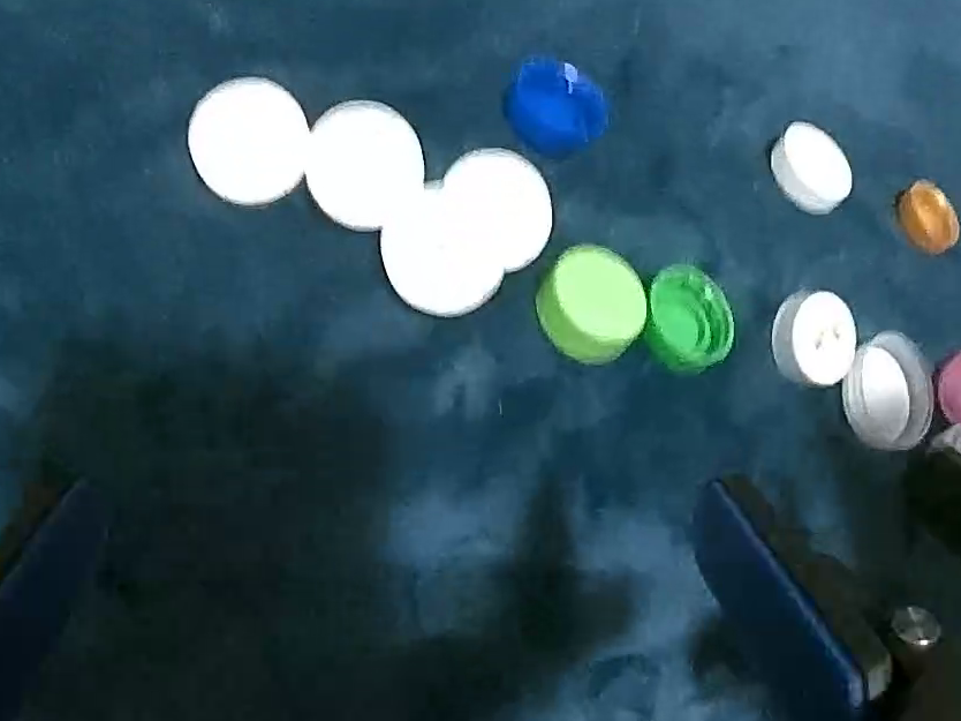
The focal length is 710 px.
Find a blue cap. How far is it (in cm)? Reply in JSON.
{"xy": [553, 100], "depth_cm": 20.5}
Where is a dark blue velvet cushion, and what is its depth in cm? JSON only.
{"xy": [393, 699], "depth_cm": 15.5}
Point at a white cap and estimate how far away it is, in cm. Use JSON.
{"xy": [809, 163], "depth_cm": 22.8}
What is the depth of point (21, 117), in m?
0.182
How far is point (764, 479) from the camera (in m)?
0.188
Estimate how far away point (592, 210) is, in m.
0.209
